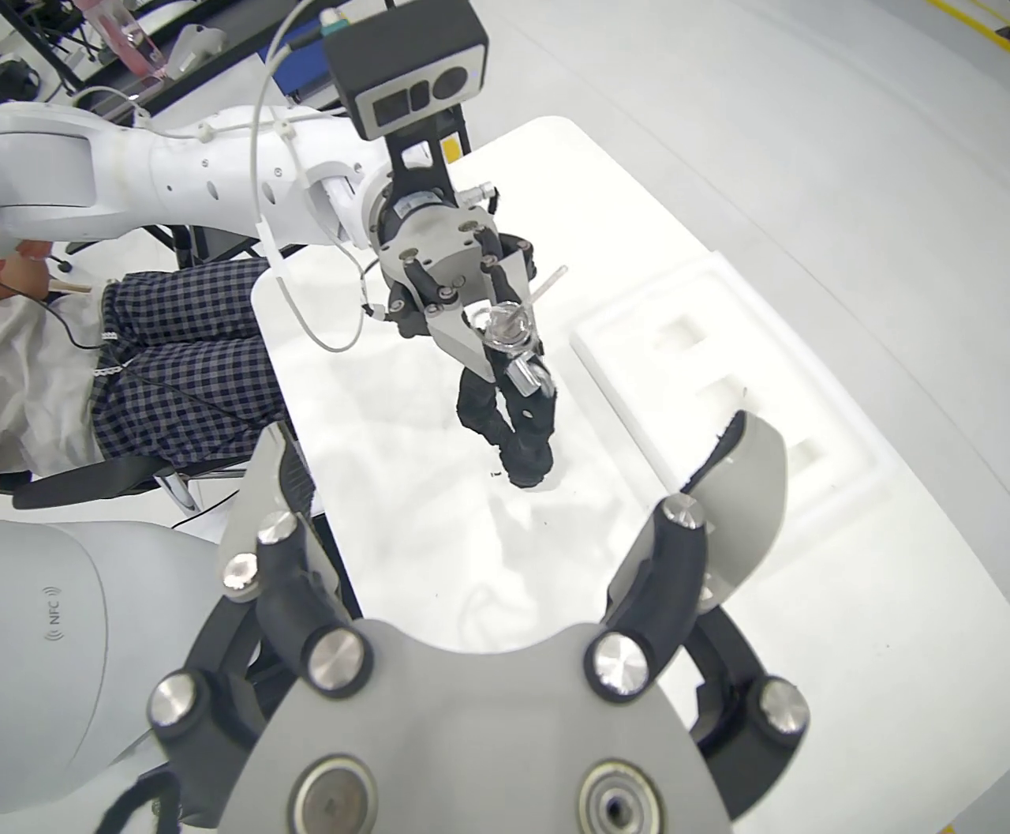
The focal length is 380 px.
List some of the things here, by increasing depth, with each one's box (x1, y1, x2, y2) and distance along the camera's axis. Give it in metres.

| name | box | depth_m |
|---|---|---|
| white foam tray | [572, 253, 898, 549] | 0.426 |
| black chair | [53, 226, 259, 272] | 0.801 |

